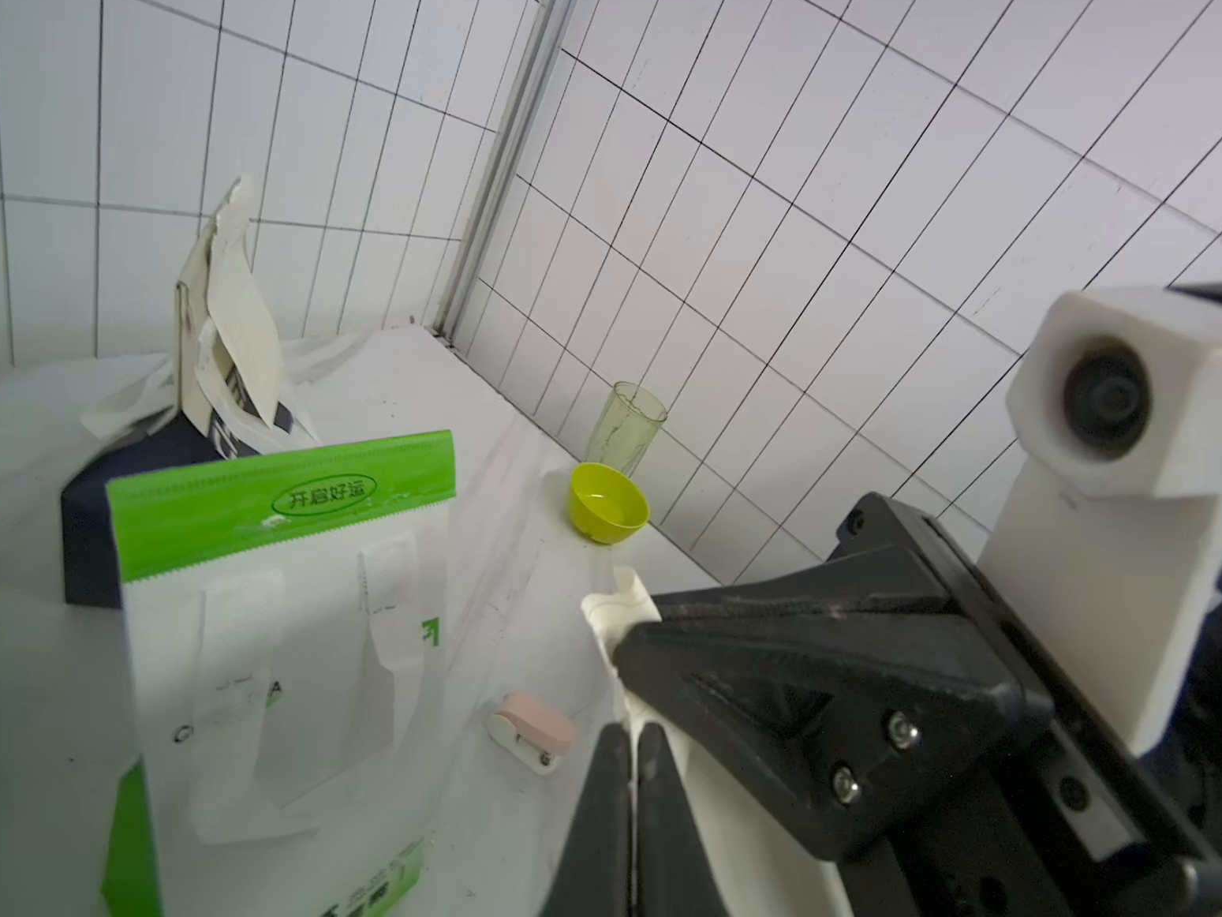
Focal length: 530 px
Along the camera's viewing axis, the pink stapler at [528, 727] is 42.7 cm out.
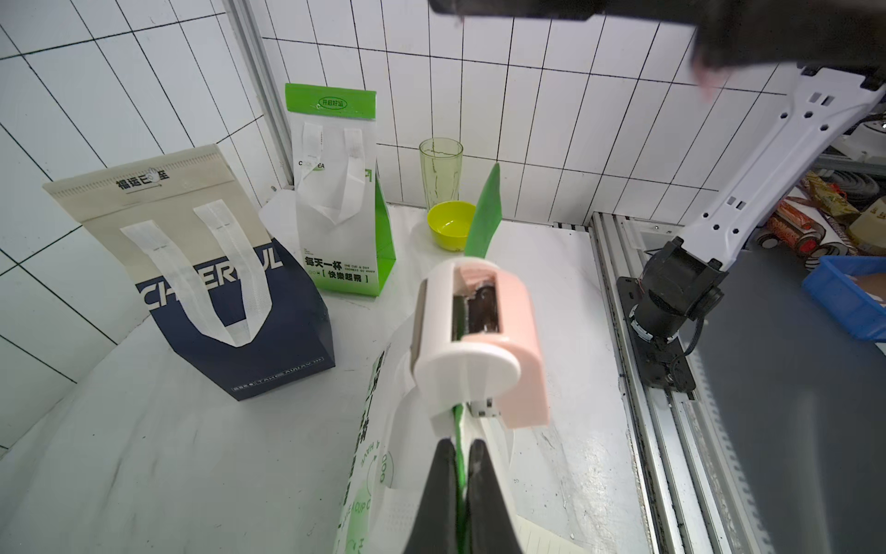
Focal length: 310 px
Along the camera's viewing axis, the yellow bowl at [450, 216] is 63.1 cm out.
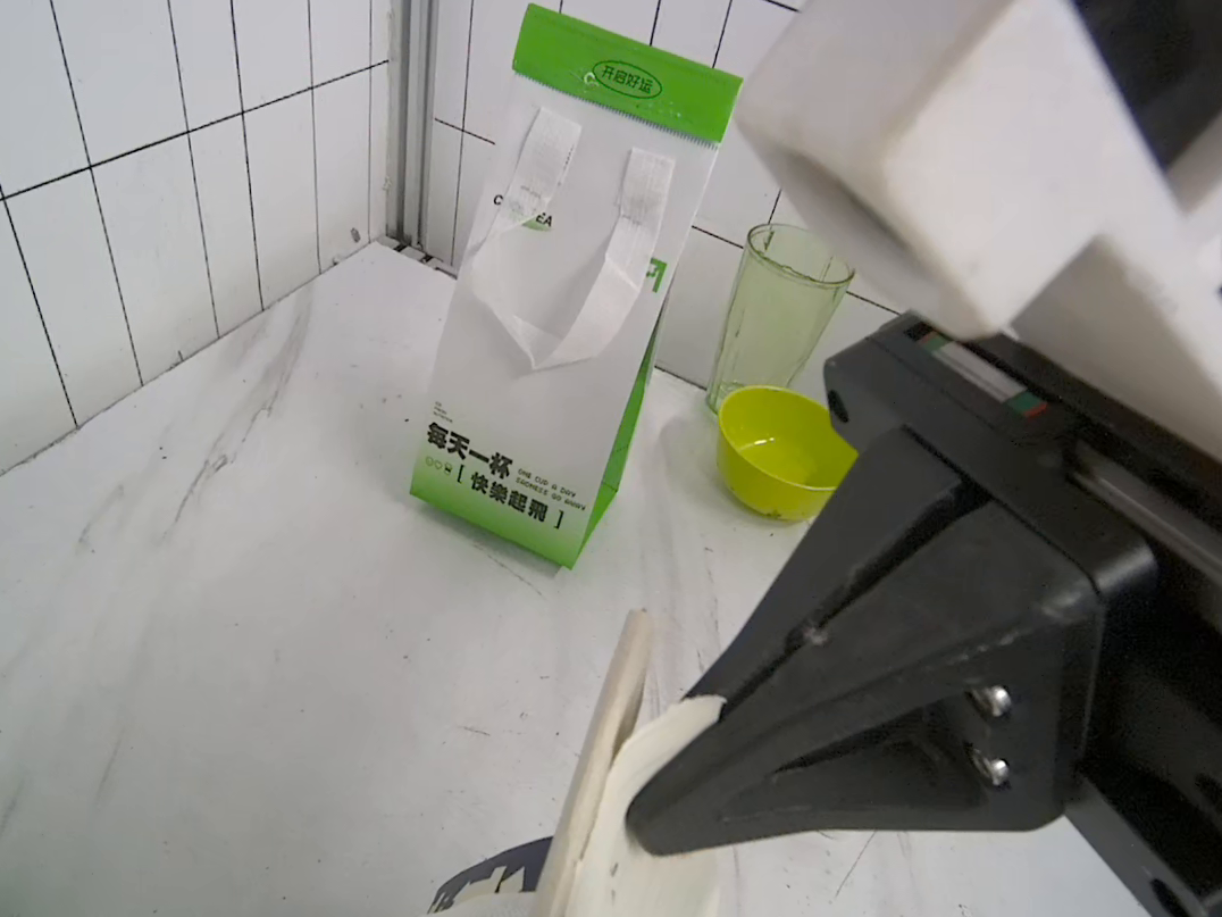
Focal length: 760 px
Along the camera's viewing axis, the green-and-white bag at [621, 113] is 39.8 cm out.
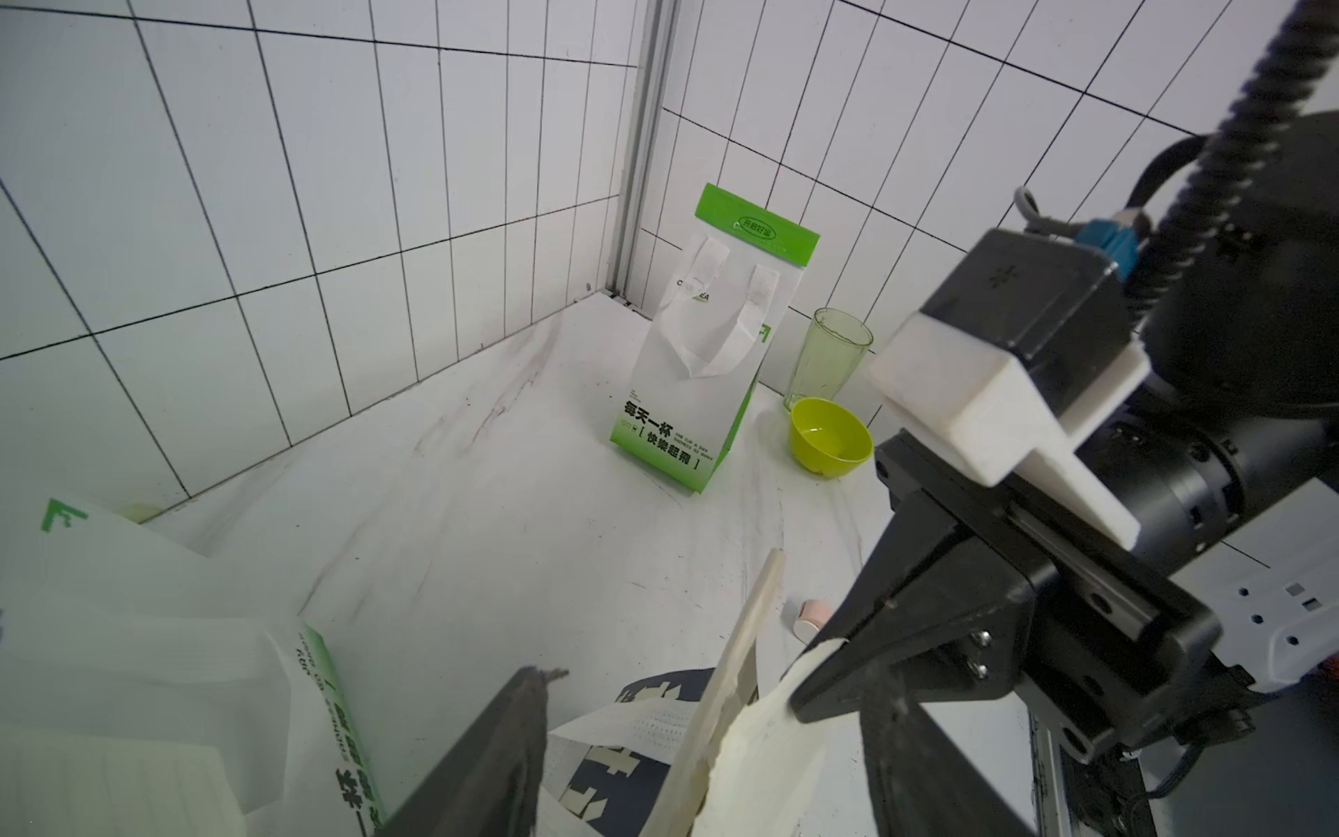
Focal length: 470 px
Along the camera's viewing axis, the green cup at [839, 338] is 59.2 cm out.
